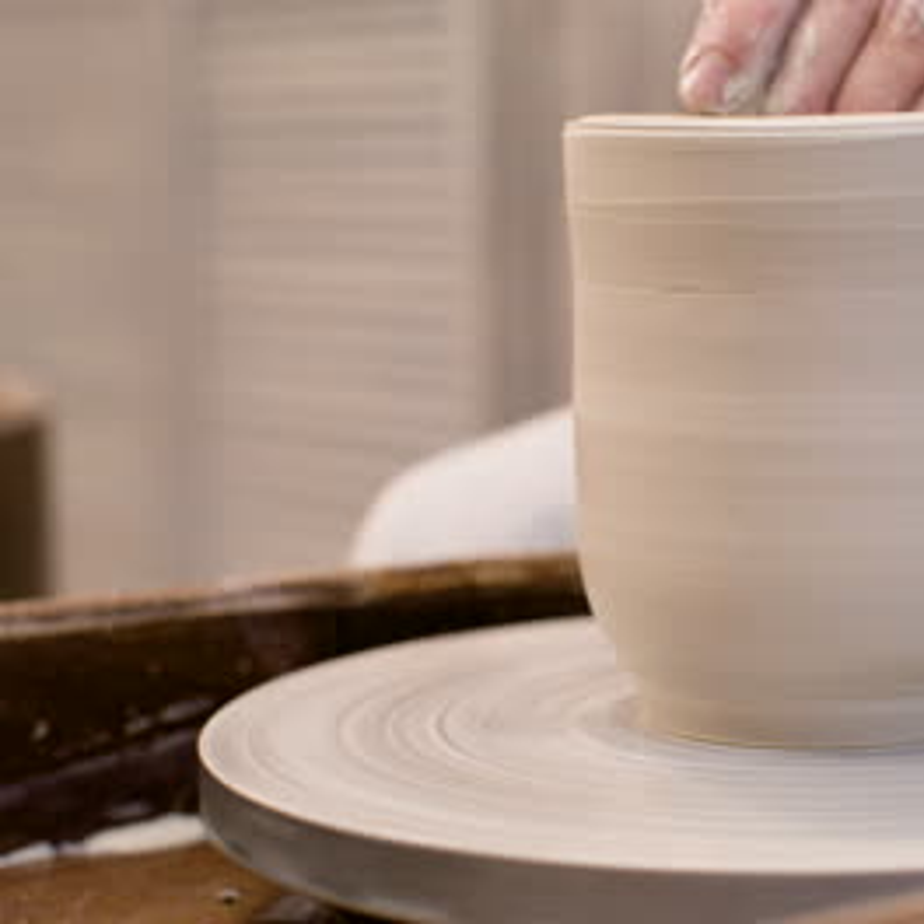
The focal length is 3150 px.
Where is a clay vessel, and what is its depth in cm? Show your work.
Location: (827, 411)
Endpoints: (827, 117), (827, 740)
Apparent span = 740 − 117 = 623 px
Real span ≈ 14.7 cm
Distance = focal length × real span ÷ apparent span = 3150 × 14.7 ÷ 623 = 74.3 cm
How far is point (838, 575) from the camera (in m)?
0.74
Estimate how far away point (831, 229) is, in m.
0.73
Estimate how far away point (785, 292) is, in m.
0.73
